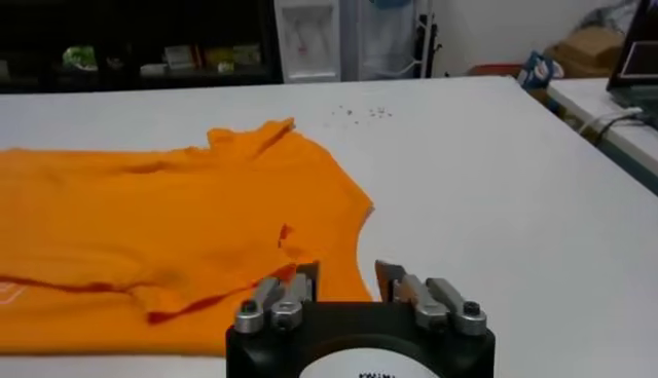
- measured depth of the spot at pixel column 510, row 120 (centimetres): 54
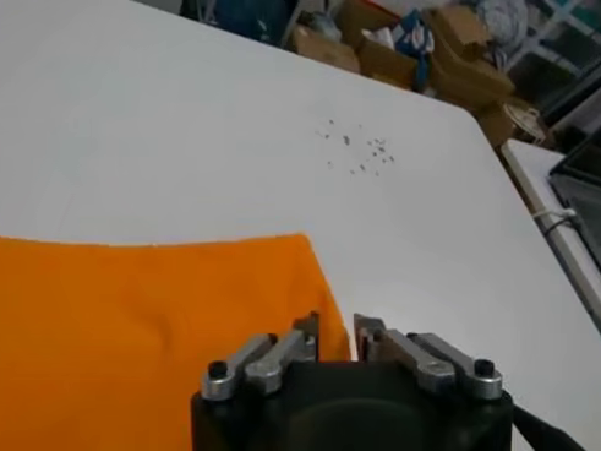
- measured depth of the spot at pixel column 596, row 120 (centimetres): 226
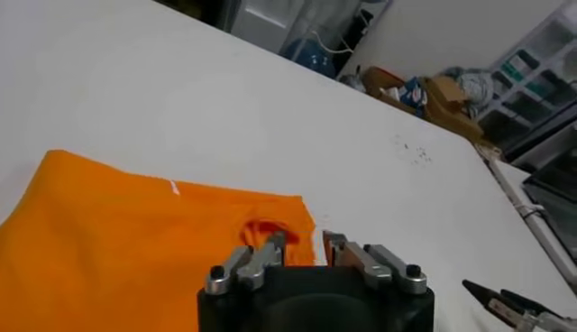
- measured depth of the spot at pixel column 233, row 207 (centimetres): 33
